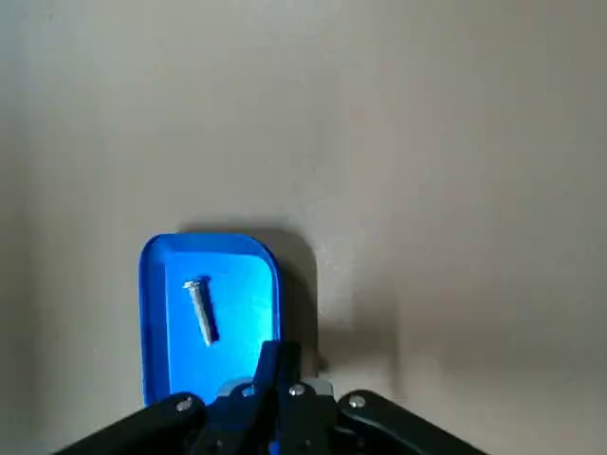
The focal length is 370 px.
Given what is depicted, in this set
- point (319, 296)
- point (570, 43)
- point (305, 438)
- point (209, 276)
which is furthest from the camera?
point (209, 276)

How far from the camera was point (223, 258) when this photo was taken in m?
0.179

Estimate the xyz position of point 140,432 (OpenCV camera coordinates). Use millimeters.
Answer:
(-41, 51, 91)

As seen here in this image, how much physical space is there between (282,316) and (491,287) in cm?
8.4

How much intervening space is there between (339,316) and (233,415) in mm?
72

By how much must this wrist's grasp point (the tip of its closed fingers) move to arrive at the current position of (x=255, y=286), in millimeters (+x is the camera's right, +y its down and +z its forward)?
(-15, -28, 17)

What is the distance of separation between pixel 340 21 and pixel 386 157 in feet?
0.203

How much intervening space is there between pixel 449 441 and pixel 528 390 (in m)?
0.061

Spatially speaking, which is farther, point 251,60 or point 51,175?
point 51,175

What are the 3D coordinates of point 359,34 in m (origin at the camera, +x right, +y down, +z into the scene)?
(0.023, -0.080, 0.150)

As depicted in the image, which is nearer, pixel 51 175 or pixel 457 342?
pixel 457 342

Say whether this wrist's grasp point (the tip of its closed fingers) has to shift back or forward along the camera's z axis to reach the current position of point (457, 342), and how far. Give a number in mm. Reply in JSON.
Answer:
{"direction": "back", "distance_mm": 18}

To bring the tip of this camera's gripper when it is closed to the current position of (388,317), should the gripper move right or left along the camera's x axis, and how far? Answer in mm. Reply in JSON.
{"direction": "right", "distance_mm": 42}

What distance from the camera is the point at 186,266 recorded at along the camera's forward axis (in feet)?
0.617

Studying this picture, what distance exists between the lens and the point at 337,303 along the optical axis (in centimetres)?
15.9

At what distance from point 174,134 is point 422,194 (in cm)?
13.5

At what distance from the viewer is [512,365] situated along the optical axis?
5.09 inches

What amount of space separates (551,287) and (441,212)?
44 millimetres

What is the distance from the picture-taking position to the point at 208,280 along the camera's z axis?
0.183 meters

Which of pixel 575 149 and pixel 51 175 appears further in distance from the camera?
pixel 51 175

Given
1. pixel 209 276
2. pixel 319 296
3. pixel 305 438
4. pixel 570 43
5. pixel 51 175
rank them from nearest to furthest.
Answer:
1. pixel 305 438
2. pixel 570 43
3. pixel 319 296
4. pixel 209 276
5. pixel 51 175

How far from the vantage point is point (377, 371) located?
0.152 metres

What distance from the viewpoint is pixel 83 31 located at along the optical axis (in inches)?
9.06

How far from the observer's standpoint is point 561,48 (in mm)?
119

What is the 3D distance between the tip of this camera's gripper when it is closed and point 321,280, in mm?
37

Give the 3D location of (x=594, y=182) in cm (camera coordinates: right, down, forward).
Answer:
(9.3, -1.5, 11.7)

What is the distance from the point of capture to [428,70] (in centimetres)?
13.8
